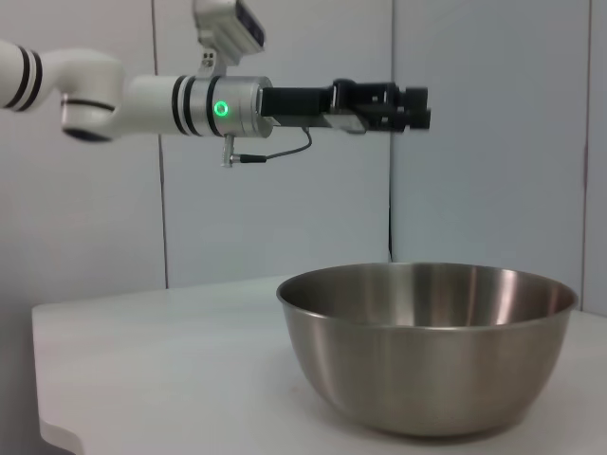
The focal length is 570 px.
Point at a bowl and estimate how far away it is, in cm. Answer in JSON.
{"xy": [427, 346], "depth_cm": 35.3}
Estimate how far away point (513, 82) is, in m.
0.77
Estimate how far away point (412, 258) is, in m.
1.00
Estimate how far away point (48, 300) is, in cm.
79.9
